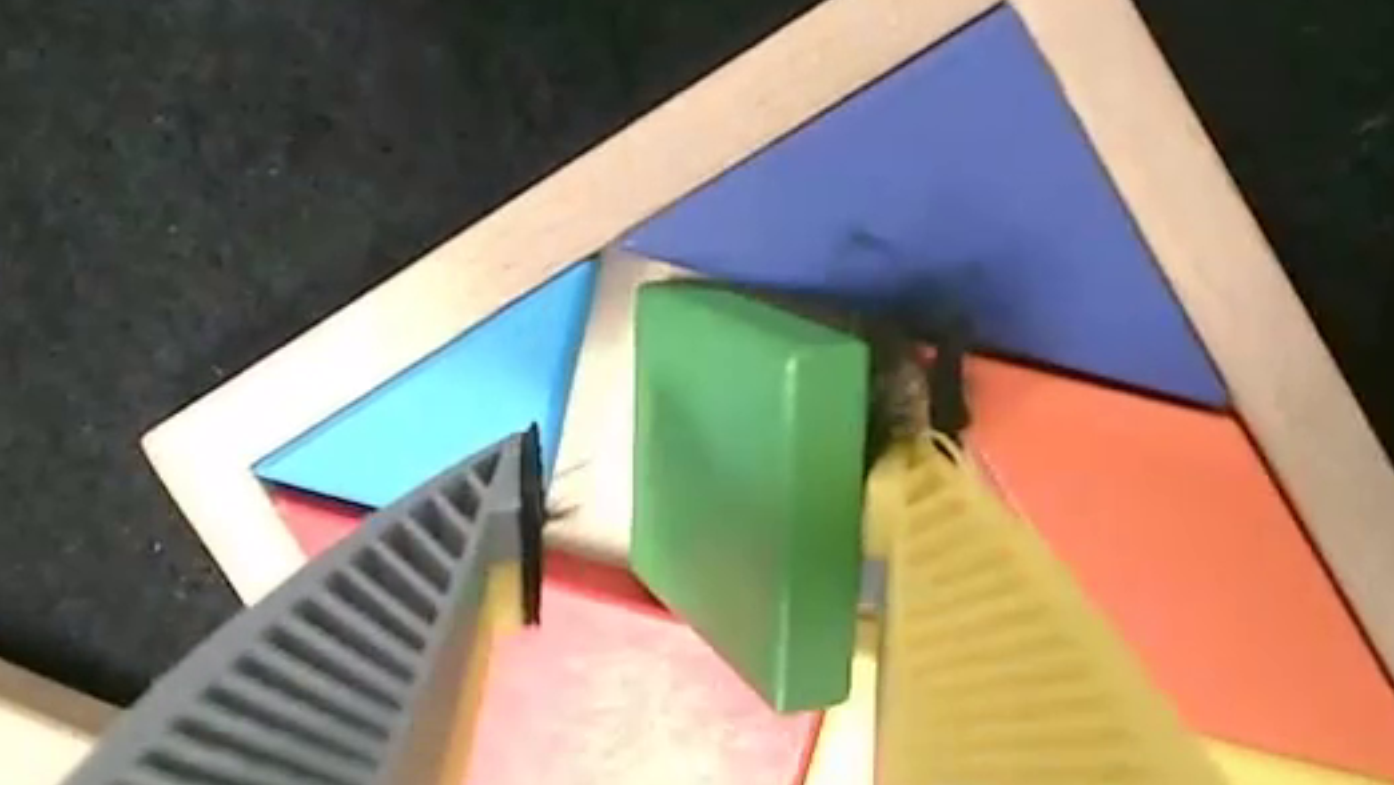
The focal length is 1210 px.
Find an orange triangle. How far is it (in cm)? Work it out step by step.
Location: (1163, 546)
Edges: (1053, 375), (1376, 776)
Size in the image = sqrt((1376 - 1053)**2 + (776 - 375)**2) = 515 px
Physical size ~ 5.8 cm
Distance = focal length * physical size / size in the image = 1210 * 5.8 / 515 = 13.6 cm
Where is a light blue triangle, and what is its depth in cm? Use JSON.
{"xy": [441, 412], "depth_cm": 14.3}
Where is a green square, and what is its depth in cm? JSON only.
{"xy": [746, 479], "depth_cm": 11.3}
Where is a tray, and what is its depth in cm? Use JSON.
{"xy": [1163, 174], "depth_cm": 12.6}
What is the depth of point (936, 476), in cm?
11.4
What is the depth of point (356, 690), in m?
0.092
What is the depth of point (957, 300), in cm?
13.1
